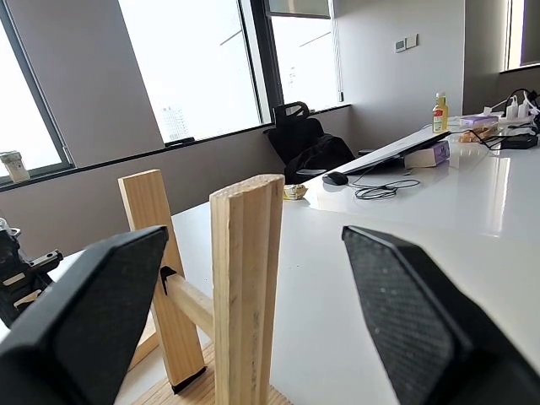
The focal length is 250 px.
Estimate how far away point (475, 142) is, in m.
0.996
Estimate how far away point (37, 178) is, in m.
1.149
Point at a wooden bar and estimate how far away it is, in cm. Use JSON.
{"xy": [246, 208], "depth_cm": 11.8}
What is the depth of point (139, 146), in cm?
138.0
